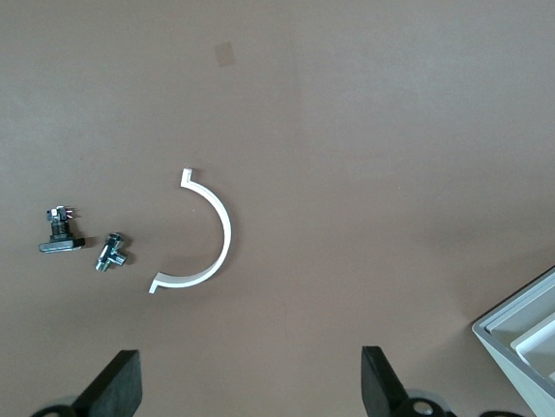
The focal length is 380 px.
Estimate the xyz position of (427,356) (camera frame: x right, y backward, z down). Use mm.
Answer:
(248, -610, 244)

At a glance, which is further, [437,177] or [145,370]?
[145,370]

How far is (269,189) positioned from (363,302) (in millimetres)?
233

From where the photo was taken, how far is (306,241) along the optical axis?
57.2cm

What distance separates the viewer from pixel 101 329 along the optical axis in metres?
0.589

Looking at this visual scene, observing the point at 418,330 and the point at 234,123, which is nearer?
the point at 234,123

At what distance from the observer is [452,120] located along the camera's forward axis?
0.545m

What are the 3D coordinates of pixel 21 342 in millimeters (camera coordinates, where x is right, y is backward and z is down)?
(-410, -590, 215)

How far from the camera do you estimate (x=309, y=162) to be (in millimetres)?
551

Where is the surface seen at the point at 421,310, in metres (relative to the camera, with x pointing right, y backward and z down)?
(0.230, -0.595, 0.163)

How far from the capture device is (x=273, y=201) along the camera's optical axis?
0.560 m

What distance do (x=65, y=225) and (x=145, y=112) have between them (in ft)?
0.679

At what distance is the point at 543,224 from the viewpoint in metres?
0.575

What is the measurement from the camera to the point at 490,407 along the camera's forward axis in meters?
0.629

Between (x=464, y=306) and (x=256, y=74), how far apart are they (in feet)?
1.579

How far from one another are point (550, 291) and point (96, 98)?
0.732m

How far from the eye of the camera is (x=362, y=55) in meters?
0.528

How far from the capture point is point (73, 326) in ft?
1.926

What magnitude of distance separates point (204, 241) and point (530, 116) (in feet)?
1.690

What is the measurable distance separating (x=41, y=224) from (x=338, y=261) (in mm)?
455

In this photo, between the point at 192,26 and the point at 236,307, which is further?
the point at 236,307
